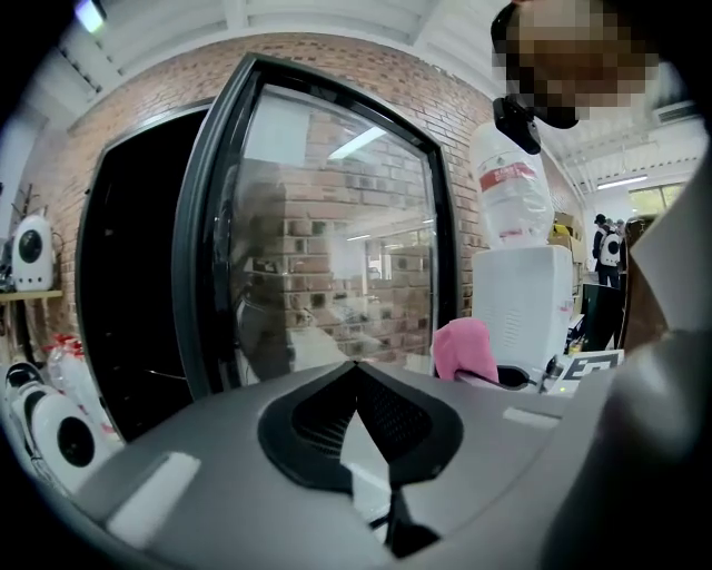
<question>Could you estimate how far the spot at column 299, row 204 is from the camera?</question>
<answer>about 16.7cm</answer>
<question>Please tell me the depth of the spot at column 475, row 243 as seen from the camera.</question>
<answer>about 71.5cm</answer>
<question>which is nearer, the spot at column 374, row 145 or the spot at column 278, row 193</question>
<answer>the spot at column 278, row 193</answer>
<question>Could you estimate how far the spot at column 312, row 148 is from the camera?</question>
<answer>about 16.8cm</answer>
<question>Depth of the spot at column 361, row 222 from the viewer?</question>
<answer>about 21.1cm</answer>
